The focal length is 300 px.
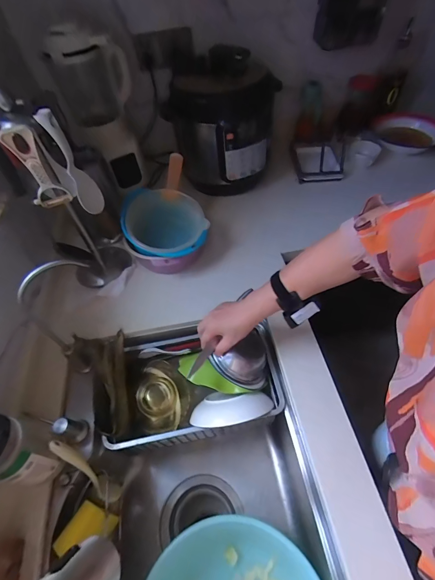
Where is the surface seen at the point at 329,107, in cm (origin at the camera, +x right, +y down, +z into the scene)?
(39.6, -64.6, 105.1)

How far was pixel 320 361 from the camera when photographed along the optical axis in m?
0.60

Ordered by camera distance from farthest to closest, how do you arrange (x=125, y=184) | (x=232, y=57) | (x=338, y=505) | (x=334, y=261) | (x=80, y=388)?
(x=125, y=184) > (x=232, y=57) > (x=80, y=388) > (x=338, y=505) > (x=334, y=261)

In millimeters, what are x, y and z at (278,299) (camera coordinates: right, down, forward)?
(102, 17, 493)

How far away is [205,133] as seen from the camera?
0.80 metres

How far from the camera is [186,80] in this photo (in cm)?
79.0

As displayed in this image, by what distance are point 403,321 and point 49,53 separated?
957mm

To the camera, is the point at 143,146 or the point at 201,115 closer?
the point at 201,115

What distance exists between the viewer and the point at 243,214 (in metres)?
1.03

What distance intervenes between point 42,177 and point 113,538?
671 mm

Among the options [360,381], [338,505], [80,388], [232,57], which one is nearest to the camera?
[338,505]

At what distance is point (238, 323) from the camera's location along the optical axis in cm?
52.8

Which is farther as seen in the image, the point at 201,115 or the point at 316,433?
the point at 201,115

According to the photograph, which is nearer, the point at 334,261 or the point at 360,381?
the point at 334,261

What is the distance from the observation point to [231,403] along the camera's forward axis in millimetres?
597

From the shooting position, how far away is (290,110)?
1.03m

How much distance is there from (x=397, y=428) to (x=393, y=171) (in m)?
0.95

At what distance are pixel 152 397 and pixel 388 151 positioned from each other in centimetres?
104.5

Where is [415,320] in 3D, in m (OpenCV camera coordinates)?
(0.217, 0.033, 0.325)

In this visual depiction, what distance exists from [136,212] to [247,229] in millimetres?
437

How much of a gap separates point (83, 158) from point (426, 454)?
32.71 inches

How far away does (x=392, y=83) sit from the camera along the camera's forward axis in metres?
1.00

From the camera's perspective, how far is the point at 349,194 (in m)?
1.02
